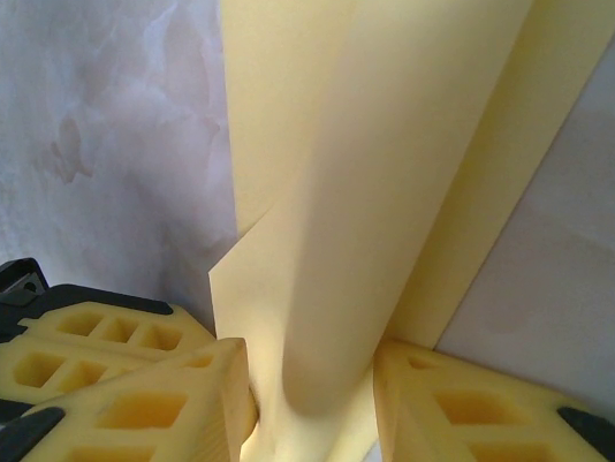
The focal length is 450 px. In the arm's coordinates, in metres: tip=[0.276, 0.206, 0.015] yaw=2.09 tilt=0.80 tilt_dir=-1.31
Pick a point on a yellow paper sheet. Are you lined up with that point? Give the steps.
Yellow paper sheet: pixel (310, 283)
Going straight down, the gripper lands at: (315, 361)
Error right in the picture ≈ -0.002 m
Error up in the picture ≈ 0.016 m
Picture right, in the arm's axes = (cos(yaw), sin(yaw)) = (cos(2.09), sin(2.09)) = (-0.496, 0.868)
Picture up, in the arm's axes = (-sin(yaw), cos(yaw)) = (-0.868, -0.496)
Move = error right × picture right + error up × picture up = -0.002 × (-0.496, 0.868) + 0.016 × (-0.868, -0.496) = (-0.013, -0.010) m
New position = tip + move = (0.276, 0.206) + (-0.013, -0.010) = (0.263, 0.196) m
Length of the move = √((-0.013)² + (-0.010)²) = 0.016 m
Lined up (within 0.02 m)? 0.016 < 0.02, so yes
